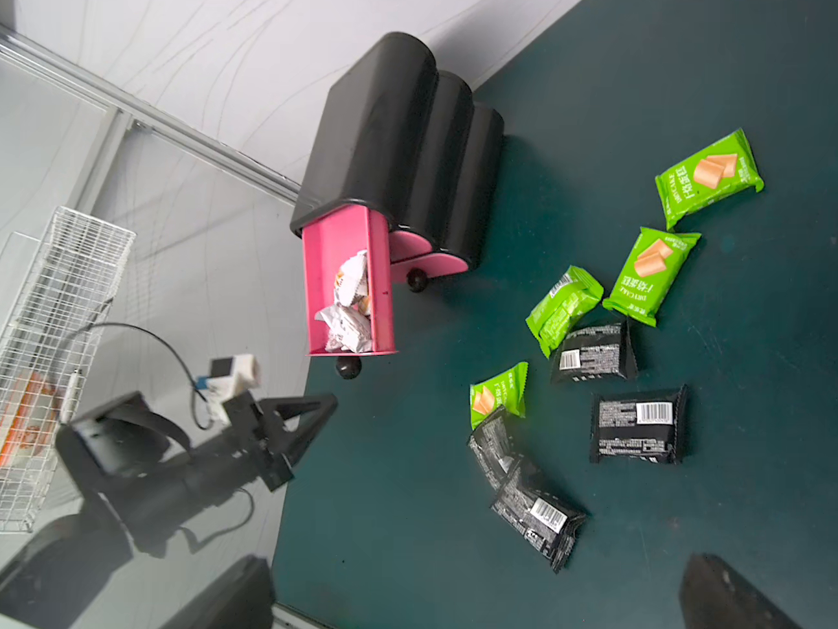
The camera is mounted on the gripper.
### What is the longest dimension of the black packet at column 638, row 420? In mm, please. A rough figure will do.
72 millimetres

